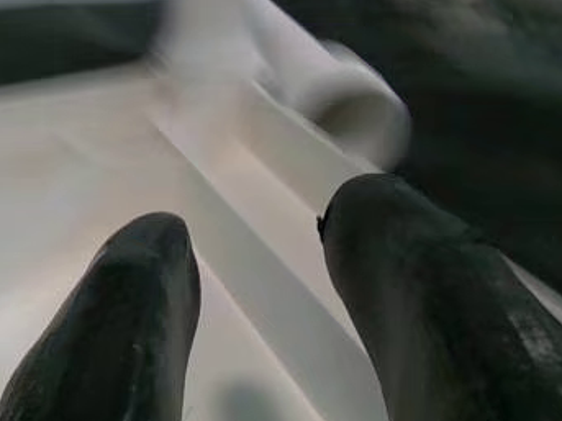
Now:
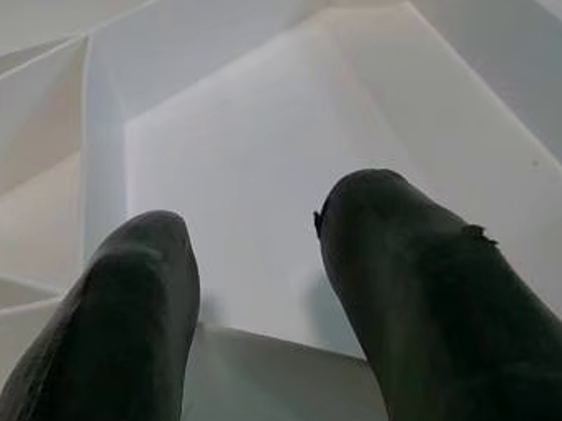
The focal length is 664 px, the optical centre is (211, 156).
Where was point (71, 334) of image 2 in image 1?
on the gripper
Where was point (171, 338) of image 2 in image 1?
on the gripper
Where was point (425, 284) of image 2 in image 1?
on the gripper
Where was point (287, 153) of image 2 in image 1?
hidden
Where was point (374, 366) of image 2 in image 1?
on the gripper
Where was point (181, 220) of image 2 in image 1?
on the gripper
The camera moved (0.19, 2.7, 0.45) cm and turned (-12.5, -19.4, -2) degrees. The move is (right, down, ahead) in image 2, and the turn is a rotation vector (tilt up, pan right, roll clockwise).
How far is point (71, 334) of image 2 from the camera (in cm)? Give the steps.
Same point in image 1: it moves with the camera, so can't triangulate
Depth by eye: about 6.6 cm
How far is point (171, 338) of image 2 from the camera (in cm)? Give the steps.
Same point in image 1: it moves with the camera, so can't triangulate
Depth by eye: about 7.2 cm
